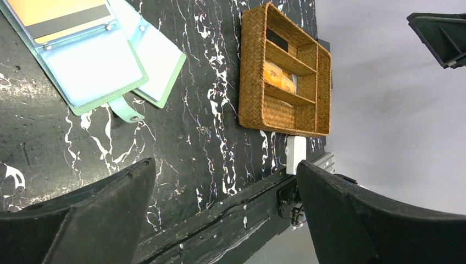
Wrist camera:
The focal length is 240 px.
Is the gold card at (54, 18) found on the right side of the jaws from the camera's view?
No
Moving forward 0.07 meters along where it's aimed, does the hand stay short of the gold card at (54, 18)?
Yes
